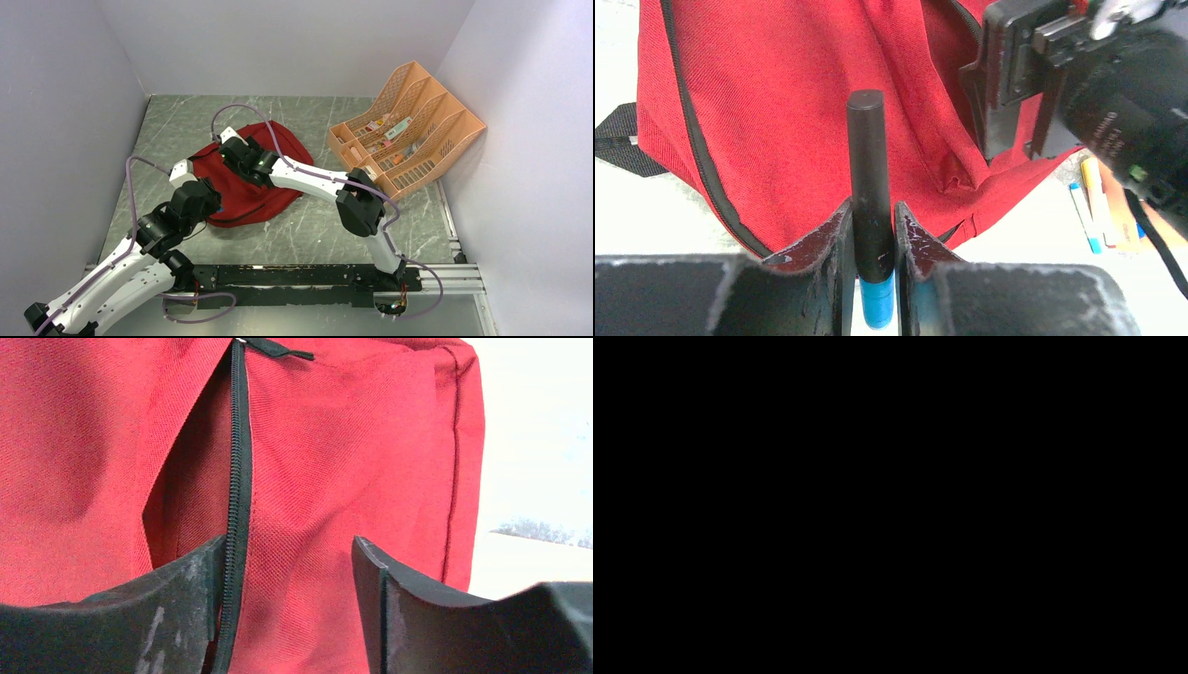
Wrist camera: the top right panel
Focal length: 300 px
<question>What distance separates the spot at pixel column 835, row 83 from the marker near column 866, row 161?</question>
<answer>15.6 centimeters</answer>
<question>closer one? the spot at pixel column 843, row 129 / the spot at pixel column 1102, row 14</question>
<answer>The spot at pixel column 1102, row 14</answer>
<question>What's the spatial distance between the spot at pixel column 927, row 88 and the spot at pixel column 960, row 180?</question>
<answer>8.0 centimeters</answer>
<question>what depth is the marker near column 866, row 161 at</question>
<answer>9.7 centimeters</answer>
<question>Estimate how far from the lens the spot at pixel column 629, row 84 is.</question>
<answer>22.2 centimeters</answer>
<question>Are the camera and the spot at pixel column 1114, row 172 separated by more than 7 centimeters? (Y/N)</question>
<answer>Y</answer>
